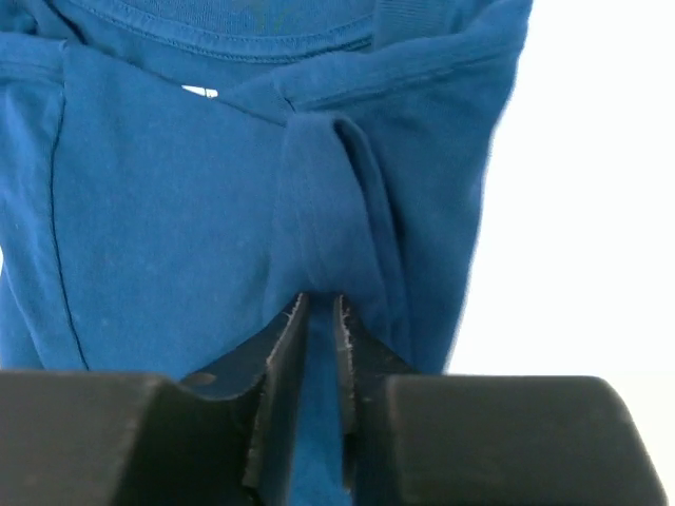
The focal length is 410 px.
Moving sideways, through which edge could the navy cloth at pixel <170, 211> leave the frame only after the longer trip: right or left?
right
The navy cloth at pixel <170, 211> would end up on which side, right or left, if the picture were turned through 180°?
right
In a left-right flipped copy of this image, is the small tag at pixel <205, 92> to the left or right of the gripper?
right
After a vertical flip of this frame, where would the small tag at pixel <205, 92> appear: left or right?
left
